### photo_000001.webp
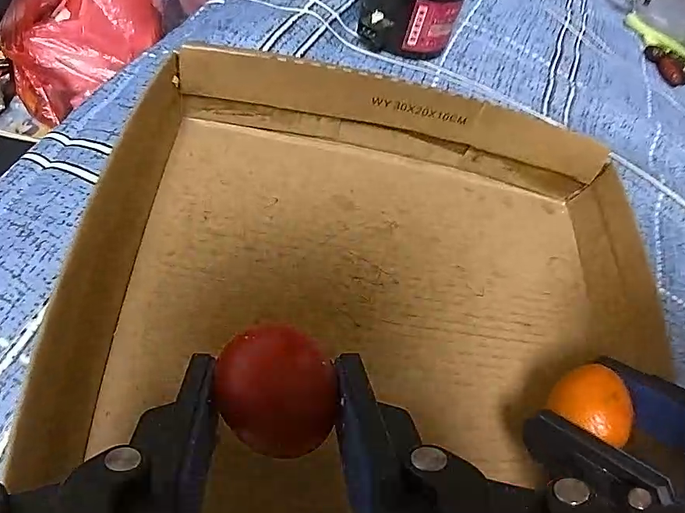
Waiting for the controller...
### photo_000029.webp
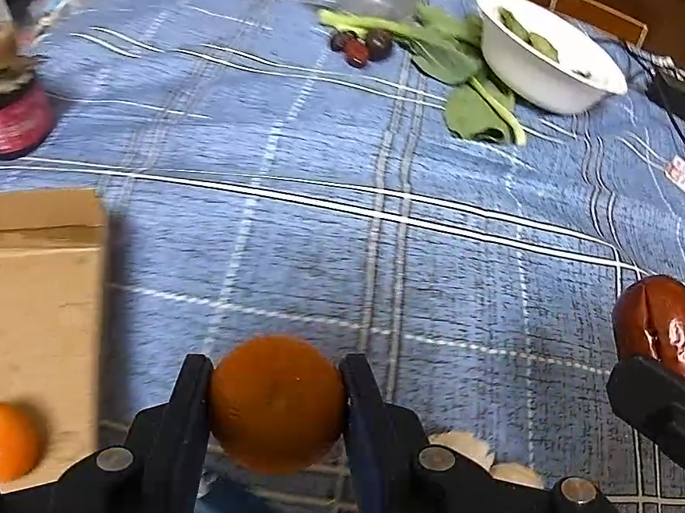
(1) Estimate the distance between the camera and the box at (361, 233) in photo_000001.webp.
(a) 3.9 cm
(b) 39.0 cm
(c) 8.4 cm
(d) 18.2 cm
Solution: d
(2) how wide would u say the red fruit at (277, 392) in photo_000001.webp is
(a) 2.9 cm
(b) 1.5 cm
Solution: a
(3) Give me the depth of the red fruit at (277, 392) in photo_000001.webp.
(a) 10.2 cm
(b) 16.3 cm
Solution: a
